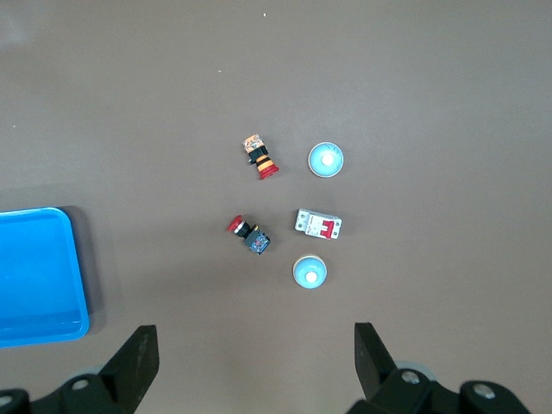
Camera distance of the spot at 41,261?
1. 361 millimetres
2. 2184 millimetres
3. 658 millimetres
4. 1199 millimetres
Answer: 3
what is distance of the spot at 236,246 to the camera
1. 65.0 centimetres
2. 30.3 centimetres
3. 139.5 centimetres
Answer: 1
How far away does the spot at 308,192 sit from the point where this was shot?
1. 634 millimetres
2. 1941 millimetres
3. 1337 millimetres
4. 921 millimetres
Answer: 1
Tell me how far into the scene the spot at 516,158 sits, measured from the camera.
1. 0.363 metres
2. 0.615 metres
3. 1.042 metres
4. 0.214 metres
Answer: 2
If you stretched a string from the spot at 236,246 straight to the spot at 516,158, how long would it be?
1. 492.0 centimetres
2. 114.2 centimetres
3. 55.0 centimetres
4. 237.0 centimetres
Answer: 3
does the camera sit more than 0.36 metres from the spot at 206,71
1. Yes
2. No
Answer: 1
